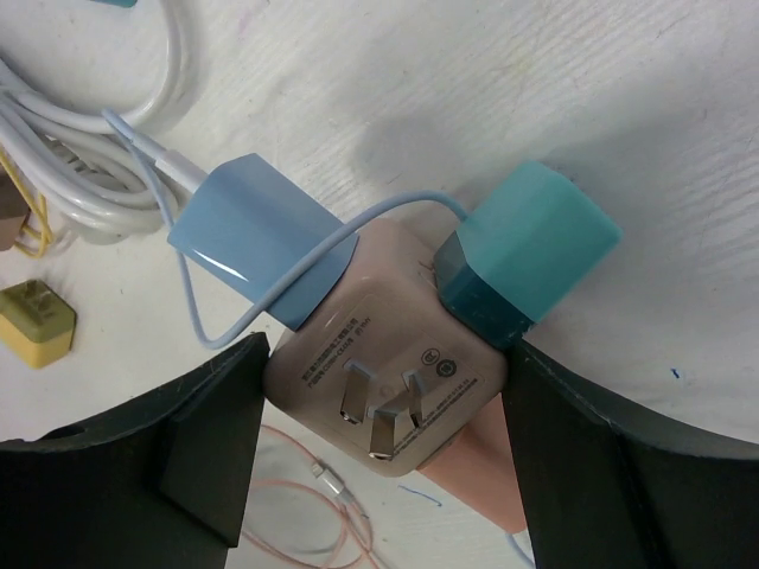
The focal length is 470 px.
**If a ripple spread out evenly in all directions from the camera, which object would it pass second, the yellow plug seen at (38, 323) or the teal plug seen at (539, 234)?
(A) the yellow plug
(B) the teal plug**
A

**Someone meant to say 'the left one' of the yellow plug seen at (38, 323) and the teal plug seen at (539, 234), as the camera sees them, but said 'the right one' by mistake. Which did they intend, the teal plug seen at (539, 234) or the yellow plug seen at (38, 323)?
(A) the teal plug
(B) the yellow plug**
B

**After swapping the positions of the teal plug seen at (539, 234) and the yellow plug seen at (38, 323) in an editor, which side of the teal plug seen at (539, 234) is the yellow plug seen at (38, 323) on, right or left?
(A) right
(B) left**
A

